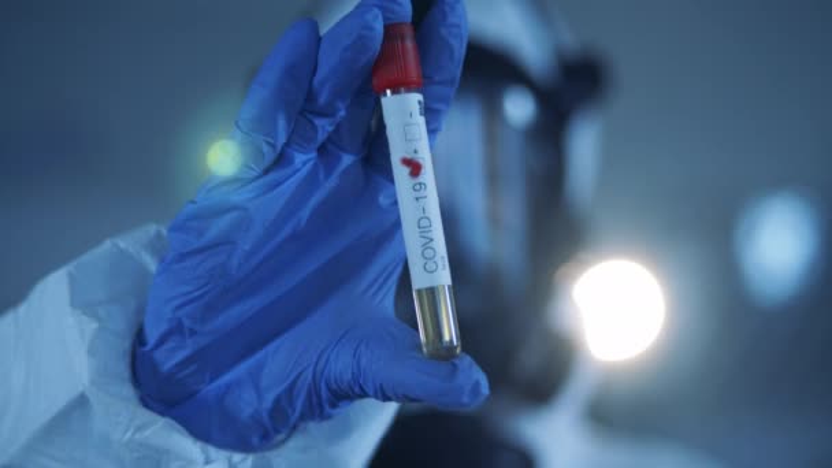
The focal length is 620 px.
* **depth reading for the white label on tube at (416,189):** 0.190 metres
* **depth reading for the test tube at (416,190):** 0.190 metres
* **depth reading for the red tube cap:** 0.192 metres
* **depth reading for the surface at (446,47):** 0.215 metres
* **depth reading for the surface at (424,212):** 0.190 metres
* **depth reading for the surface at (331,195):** 0.223 metres
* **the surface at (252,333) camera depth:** 0.229 metres
